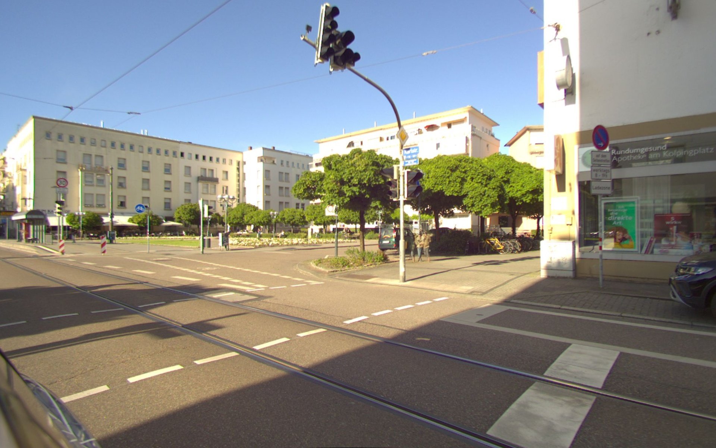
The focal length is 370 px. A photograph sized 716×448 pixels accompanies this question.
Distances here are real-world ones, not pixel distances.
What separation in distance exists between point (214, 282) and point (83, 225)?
57615 mm

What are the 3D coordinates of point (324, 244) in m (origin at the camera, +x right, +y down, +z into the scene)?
(-2.62, 1.98, 34.52)

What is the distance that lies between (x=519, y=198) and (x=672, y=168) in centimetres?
1640

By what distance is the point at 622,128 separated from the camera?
31.5ft

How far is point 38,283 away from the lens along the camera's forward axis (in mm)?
10608

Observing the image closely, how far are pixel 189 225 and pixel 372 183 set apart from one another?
7006 cm

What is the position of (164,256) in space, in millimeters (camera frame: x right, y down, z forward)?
(-10904, 1917, 21600)

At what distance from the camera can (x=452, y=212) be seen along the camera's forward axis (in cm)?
2251

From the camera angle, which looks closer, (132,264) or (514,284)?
(514,284)

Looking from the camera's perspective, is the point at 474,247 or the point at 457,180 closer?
the point at 457,180

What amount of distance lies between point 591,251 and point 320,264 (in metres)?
9.18

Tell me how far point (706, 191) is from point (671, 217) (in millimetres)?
902

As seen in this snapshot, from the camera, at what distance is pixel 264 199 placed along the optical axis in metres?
79.8

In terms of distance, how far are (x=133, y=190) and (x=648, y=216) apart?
7499 cm

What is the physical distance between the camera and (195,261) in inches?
708

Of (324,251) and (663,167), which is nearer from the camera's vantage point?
(663,167)

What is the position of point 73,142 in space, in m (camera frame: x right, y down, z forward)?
(-45.77, -12.86, 61.08)

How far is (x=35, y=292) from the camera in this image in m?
8.82

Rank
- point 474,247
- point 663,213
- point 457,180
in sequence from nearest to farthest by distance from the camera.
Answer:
point 663,213 < point 457,180 < point 474,247

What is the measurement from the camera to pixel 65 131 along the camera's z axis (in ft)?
197

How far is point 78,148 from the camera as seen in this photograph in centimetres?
6131

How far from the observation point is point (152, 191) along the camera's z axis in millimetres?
69904

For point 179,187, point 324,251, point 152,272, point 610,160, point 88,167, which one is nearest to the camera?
point 610,160
